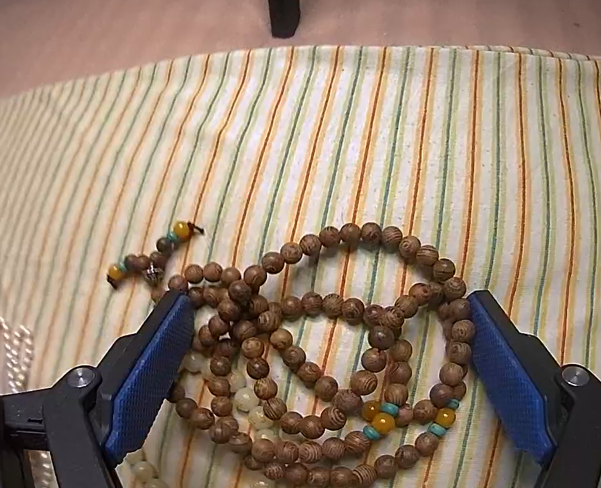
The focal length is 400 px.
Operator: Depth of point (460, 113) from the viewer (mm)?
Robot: Point (460, 113) sits about 127 mm away.
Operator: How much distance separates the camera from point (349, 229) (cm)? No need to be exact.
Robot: It's about 12 cm away.
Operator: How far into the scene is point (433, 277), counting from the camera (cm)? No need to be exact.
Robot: Point (433, 277) sits about 11 cm away.
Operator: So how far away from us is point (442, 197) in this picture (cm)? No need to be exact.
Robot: 12 cm.
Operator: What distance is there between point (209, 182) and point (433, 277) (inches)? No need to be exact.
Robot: I'd say 3 in.
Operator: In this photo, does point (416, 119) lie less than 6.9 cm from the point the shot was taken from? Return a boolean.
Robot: false
